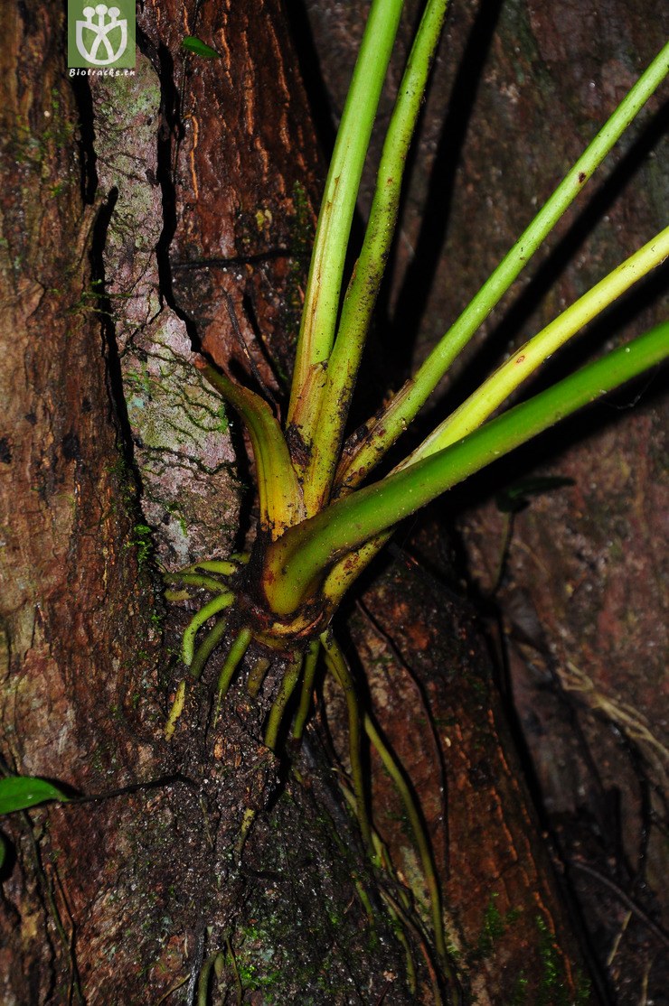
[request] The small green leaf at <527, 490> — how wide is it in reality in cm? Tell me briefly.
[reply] About 1.8 cm, judging by the image.
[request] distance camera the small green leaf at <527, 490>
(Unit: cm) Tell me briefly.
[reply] Estimated at 65.2 cm.
